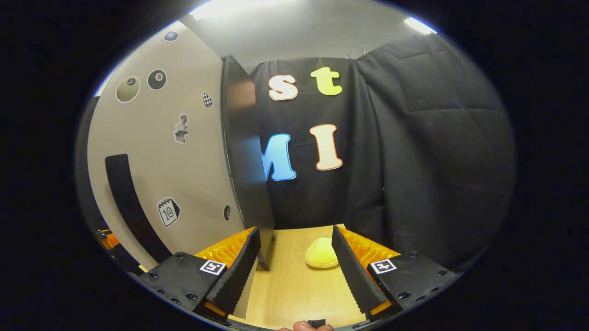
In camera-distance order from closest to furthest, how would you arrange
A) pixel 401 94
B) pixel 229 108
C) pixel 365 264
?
pixel 365 264
pixel 229 108
pixel 401 94

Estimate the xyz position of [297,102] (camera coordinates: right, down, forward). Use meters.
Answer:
(0.014, -0.480, 0.850)

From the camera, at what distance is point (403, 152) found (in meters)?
0.603

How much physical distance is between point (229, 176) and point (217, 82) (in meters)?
0.306

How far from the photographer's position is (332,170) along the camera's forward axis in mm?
911

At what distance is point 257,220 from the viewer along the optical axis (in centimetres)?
50.6

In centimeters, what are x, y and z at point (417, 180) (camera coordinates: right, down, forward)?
(59.2, 6.5, 53.2)

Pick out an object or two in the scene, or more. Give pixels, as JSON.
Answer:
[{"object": "open door", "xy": [156, 170]}]

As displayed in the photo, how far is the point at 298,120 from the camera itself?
0.863 m

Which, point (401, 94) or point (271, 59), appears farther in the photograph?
point (271, 59)

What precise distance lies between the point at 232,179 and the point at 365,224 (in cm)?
95.1

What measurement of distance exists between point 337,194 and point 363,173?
0.229 metres

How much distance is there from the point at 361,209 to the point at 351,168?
0.341 metres

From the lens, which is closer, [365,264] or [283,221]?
[365,264]

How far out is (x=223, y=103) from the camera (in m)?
0.326

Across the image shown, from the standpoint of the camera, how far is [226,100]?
32.7 centimetres

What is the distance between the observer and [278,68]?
81.4 cm

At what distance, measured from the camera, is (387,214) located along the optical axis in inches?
28.48
